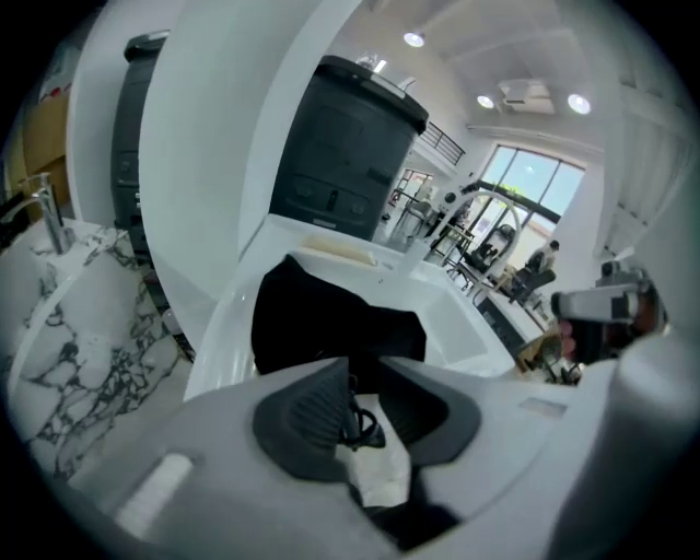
closer: the surface at (348, 257) or the bag at (318, 318) = the bag at (318, 318)
deeper object, the surface at (362, 289) vs the surface at (256, 159) = the surface at (362, 289)
depth at the surface at (342, 143) = 50cm
